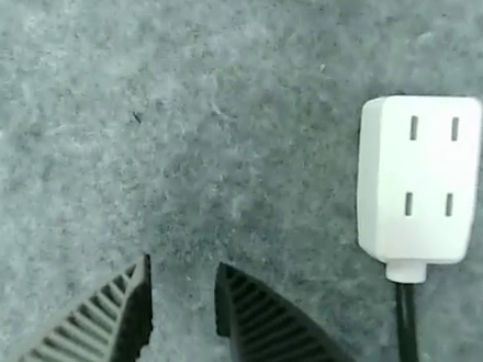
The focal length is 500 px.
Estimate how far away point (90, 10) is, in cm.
14.9
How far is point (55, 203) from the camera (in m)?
0.144
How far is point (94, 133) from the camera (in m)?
0.147
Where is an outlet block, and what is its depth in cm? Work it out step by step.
Pixel: (420, 179)
Edges: (413, 262), (422, 95)
Size in pixels = √((422 − 413)² + (262 − 95)²) = 167 px
True size ≈ 4.4 cm
Depth = focal length × true size ÷ size in pixels = 500 × 4.4 ÷ 167 = 13.2 cm
